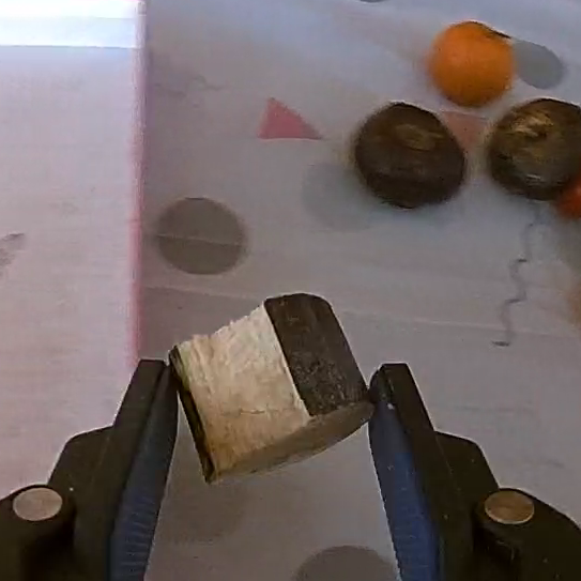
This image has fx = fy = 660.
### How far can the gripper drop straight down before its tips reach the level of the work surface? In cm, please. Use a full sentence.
To bring its tips level with the work surface, the hand must descend 5.0 cm.

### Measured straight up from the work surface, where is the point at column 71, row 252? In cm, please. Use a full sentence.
The point at column 71, row 252 is 0.0 cm above the work surface.

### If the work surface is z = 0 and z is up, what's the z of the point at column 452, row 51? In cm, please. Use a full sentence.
Relative to the work surface, the height of the point at column 452, row 51 is 1.9 cm.

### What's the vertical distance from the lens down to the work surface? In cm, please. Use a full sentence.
The lens's height over the work surface is 17.0 cm.

